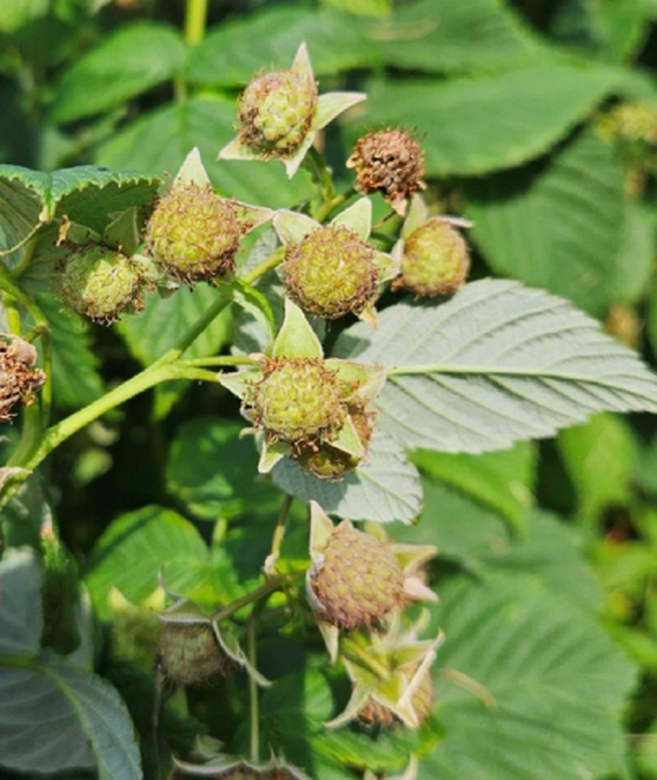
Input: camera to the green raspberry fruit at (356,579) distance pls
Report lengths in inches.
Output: Maybe 8.7 inches.
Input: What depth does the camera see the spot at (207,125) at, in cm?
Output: The camera is 30.4 centimeters from the spot at (207,125).
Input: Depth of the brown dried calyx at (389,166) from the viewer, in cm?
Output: It's 23.1 centimeters away.
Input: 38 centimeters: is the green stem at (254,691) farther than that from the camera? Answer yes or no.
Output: No
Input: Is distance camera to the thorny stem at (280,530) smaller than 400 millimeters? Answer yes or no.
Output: Yes
